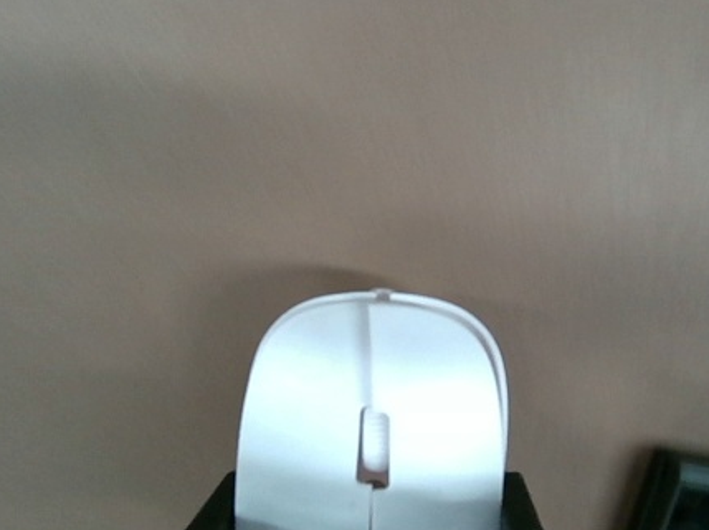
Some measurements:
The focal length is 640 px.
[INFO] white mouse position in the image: 372,461
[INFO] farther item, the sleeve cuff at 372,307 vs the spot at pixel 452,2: not found
